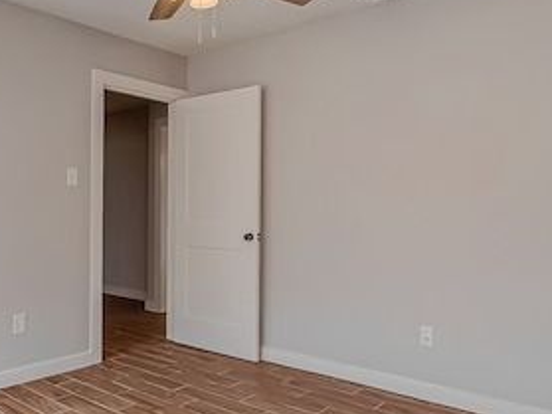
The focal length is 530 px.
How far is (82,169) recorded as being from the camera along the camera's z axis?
3.57 meters

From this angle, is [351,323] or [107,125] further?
[107,125]

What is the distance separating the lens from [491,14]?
332cm

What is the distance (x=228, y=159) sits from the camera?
416cm

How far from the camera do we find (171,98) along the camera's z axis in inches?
172

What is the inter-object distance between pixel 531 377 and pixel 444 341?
1.47ft

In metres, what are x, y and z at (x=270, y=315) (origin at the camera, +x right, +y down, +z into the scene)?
(-0.09, 0.83, 4.11)

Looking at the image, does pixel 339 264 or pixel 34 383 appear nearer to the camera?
pixel 34 383

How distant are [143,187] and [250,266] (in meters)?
2.81

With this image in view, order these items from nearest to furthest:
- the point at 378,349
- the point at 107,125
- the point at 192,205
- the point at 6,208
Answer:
the point at 6,208, the point at 378,349, the point at 192,205, the point at 107,125

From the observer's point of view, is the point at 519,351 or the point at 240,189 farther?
the point at 240,189

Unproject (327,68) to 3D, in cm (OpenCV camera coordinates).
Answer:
(31, -98, 388)

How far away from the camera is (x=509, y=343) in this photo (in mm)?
3278

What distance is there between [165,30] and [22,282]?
6.86 ft

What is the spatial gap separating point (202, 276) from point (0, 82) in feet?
7.08

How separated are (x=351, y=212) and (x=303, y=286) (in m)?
0.65

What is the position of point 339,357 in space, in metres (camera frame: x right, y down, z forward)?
(0.39, 1.04, 3.82)

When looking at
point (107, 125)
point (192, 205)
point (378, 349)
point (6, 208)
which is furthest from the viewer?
point (107, 125)

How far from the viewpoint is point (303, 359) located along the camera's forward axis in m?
3.95

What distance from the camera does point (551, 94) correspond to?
3.17 meters

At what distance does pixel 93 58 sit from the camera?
367cm

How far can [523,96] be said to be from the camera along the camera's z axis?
3.24m

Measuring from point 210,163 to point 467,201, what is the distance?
6.11ft
